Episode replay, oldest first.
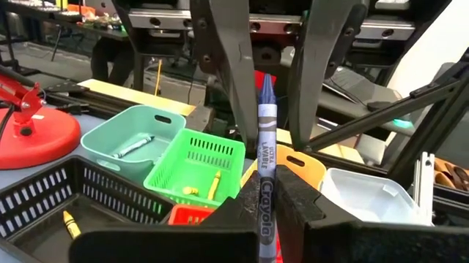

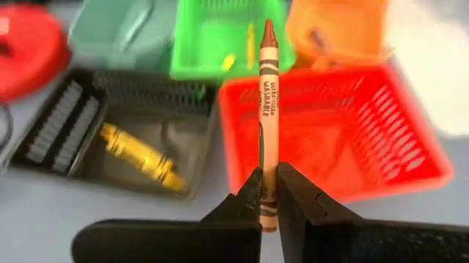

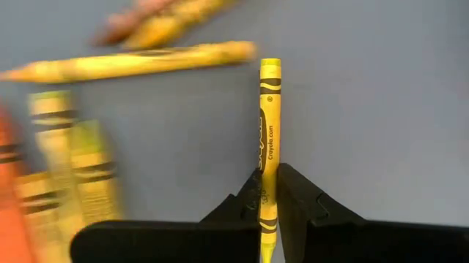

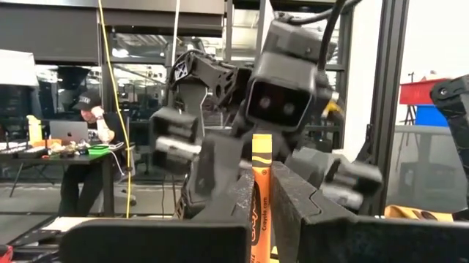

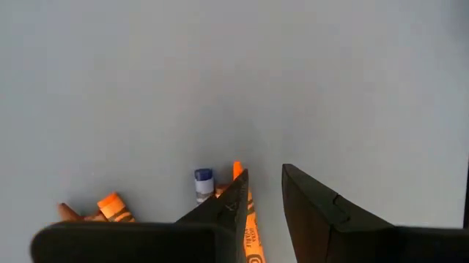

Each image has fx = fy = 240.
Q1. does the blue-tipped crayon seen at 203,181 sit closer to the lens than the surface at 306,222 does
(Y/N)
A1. N

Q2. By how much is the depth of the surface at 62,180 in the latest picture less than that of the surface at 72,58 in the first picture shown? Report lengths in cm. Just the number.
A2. 293.2

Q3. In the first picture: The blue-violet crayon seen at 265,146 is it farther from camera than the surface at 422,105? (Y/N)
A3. N

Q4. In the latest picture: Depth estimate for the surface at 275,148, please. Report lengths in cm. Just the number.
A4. 11.5

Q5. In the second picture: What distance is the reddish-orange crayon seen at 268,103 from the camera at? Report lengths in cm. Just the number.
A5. 10.0

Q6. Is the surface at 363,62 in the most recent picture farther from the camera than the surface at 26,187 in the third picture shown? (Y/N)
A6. Y

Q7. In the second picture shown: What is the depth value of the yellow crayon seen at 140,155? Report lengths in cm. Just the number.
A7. 22.6

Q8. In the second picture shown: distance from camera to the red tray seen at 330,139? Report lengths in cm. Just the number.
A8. 23.5

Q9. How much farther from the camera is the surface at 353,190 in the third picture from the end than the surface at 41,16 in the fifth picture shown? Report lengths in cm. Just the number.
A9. 2.7

